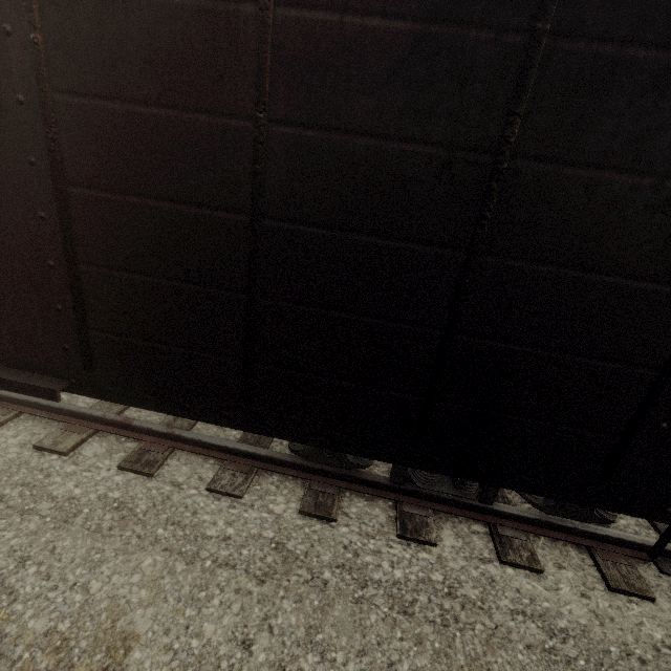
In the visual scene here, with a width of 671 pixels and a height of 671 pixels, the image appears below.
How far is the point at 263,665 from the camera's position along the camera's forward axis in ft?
7.86

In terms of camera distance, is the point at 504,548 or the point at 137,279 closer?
the point at 137,279

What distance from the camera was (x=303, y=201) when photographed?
201cm

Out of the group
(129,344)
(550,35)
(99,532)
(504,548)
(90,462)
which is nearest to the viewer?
(550,35)

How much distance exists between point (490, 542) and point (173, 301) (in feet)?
12.2

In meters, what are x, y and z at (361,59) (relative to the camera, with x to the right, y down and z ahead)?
(0.13, -1.42, 1.72)

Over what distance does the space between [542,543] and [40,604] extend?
14.7 feet

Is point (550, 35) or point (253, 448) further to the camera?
point (253, 448)

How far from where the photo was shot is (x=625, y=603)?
3023 mm

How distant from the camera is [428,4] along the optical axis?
1.61m

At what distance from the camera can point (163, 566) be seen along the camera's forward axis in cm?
290

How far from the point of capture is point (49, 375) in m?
2.81

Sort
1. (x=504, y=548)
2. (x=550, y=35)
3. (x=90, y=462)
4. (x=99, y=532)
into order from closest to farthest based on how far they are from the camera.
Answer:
(x=550, y=35) < (x=99, y=532) < (x=504, y=548) < (x=90, y=462)

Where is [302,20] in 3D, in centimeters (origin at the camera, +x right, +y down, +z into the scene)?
(-17, -159, 170)

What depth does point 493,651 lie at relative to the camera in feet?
8.77

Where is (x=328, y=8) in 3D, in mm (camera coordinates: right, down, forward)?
(-34, -1622, 1666)

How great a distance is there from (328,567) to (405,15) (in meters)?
3.91

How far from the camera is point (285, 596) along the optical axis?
9.27ft

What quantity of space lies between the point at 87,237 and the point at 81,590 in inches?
107

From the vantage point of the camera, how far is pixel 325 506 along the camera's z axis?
3438 millimetres

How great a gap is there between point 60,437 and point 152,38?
398 cm

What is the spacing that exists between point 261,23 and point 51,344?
2702mm
